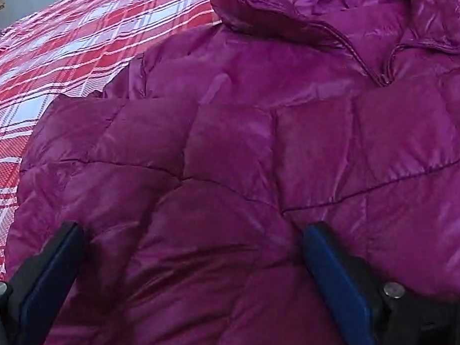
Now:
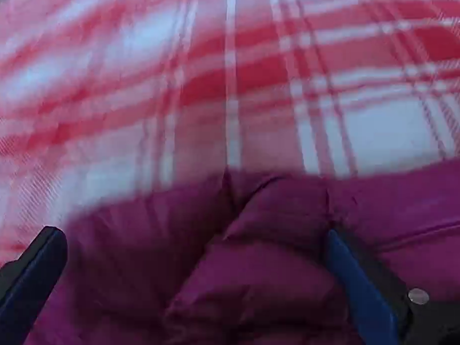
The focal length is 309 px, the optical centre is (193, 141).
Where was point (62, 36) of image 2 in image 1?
[95, 25]
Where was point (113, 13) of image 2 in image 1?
[134, 9]
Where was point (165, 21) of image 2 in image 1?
[175, 6]
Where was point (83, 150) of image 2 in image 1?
[132, 56]
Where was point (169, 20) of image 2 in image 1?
[177, 5]
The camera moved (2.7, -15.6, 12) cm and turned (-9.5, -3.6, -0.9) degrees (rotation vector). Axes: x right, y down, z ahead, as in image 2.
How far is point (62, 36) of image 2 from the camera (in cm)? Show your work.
Same point in image 1: (95, 25)
Lens distortion: too large to triangulate
Depth by eye ≈ 35.3 cm
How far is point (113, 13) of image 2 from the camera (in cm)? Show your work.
Same point in image 1: (134, 9)
Lens distortion: too large to triangulate
Depth by eye ≈ 33.1 cm
